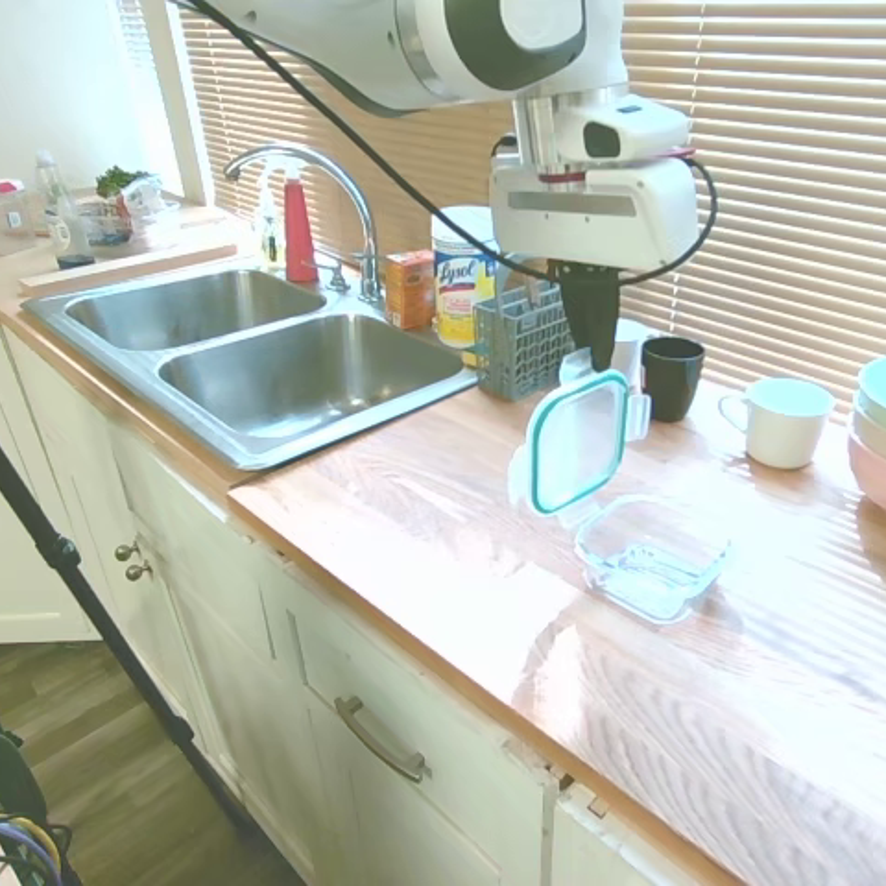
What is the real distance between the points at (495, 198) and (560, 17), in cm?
19.8
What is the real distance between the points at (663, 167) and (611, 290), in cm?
12.0
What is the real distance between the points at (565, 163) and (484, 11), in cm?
13.8
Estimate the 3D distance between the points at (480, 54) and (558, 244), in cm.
18.5
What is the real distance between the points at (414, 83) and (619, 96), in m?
0.144
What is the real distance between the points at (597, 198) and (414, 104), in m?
0.145
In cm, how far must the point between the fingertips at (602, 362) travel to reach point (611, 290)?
7.0
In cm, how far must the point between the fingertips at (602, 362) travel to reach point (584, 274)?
8.4
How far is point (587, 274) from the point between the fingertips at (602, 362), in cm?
8.4
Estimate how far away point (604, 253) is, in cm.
54.9
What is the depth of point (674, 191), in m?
0.490
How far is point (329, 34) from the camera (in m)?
0.473
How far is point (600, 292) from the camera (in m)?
0.580
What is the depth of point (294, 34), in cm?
45.7
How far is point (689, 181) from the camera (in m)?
0.498
